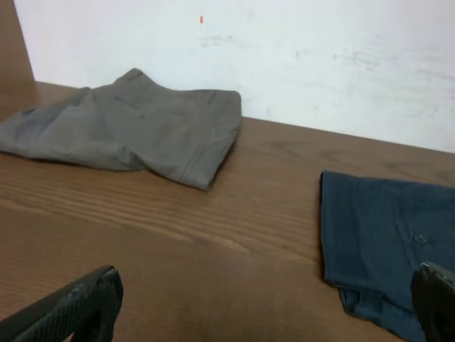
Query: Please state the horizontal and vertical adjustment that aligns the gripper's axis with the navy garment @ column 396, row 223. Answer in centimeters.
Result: 15.6 cm right / 14.7 cm down
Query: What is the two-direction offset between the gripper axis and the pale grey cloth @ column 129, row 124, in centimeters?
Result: 20.9 cm left / 6.9 cm down
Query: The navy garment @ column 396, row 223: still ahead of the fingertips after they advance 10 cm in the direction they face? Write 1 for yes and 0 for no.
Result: 1
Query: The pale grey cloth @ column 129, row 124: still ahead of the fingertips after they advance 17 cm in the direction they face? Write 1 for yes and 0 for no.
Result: 1
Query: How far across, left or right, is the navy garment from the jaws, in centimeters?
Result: 15.6 cm right
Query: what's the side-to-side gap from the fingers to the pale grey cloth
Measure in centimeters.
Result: 20.9 cm left
